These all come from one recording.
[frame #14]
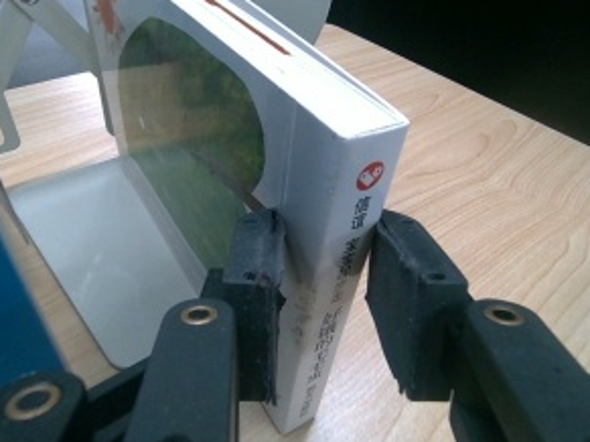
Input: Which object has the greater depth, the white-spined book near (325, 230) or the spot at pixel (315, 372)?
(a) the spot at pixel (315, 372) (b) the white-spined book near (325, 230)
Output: a
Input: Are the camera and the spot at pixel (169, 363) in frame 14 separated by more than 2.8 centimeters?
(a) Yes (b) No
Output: a
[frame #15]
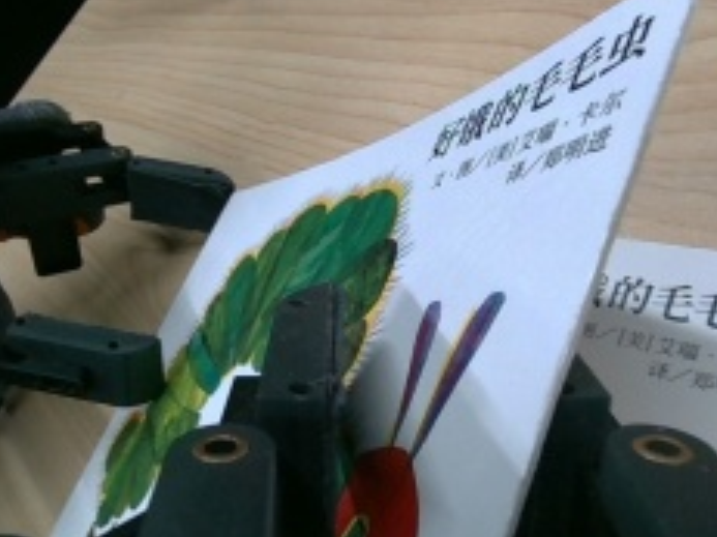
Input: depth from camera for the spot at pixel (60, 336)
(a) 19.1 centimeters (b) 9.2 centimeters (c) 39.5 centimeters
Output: a
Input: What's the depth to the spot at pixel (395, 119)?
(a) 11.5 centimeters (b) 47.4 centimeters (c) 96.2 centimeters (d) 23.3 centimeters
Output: d
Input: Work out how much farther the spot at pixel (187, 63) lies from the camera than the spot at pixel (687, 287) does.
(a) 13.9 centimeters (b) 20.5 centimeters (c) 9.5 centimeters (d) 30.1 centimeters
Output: b
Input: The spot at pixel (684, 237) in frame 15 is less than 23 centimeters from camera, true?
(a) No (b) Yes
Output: b
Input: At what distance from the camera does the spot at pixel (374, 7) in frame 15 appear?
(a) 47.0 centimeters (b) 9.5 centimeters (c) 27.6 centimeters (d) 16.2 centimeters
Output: c
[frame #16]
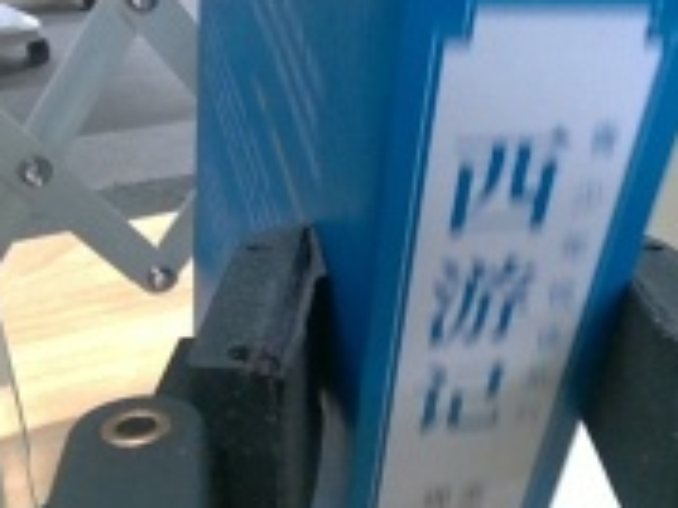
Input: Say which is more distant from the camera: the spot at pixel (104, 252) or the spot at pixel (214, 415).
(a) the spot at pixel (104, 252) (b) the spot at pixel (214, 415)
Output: a
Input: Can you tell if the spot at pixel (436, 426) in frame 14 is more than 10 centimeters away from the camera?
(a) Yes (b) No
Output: a
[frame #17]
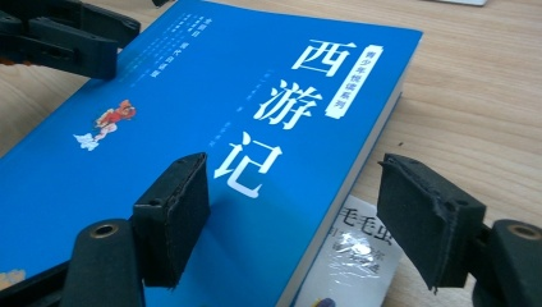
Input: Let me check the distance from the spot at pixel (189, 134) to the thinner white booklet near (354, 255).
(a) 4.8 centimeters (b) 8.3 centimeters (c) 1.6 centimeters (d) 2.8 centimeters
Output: b
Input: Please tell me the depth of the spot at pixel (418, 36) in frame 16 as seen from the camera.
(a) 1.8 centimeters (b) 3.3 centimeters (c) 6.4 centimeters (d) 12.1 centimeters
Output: c
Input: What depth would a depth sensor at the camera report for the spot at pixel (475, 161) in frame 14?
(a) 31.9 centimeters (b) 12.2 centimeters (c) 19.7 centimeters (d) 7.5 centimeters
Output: a
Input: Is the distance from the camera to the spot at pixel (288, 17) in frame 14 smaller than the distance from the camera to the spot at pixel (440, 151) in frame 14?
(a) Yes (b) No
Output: a
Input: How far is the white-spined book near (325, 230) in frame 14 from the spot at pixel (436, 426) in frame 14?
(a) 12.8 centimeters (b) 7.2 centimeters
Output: a
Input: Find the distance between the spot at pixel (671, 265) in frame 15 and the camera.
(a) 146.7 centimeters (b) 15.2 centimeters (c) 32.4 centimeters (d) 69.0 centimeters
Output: b
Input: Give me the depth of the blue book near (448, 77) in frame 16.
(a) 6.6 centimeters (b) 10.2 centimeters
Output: a
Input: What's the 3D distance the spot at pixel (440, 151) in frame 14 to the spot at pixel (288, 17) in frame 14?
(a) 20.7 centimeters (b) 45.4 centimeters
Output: a
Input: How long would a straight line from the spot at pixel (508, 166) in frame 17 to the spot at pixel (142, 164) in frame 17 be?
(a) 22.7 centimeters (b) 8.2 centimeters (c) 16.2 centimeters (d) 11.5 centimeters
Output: c
